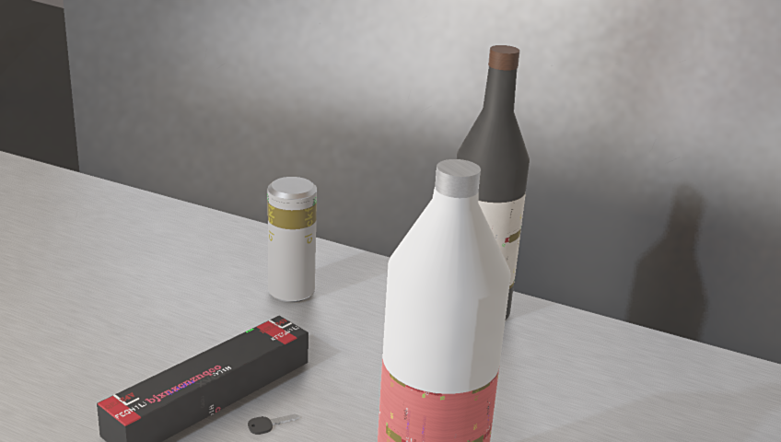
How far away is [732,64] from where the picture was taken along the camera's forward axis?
117.8cm

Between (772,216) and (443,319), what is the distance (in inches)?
28.59

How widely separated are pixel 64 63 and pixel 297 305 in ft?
12.002

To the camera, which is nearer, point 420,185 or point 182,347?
point 182,347

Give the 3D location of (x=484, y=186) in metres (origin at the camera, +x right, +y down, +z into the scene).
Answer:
(0.096, -0.035, 0.988)

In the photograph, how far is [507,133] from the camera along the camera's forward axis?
3.208 feet

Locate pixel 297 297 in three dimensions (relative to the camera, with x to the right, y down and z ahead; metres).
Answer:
(-0.104, 0.086, 1.079)

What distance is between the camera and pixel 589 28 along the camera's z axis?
123.6cm

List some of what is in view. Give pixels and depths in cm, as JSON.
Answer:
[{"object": "box", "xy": [203, 383], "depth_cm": 87.8}, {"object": "key", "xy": [267, 424], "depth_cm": 88.6}]

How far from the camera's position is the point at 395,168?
144.2 cm

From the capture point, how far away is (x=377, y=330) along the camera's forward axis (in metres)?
1.043

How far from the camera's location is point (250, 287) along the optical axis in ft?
3.637

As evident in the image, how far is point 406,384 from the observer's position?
696 millimetres

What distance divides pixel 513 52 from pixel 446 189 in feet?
1.132

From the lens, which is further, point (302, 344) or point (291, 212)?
point (291, 212)

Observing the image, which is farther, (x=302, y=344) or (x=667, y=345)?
(x=667, y=345)

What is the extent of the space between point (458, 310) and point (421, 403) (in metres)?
0.083

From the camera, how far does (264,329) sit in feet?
3.161
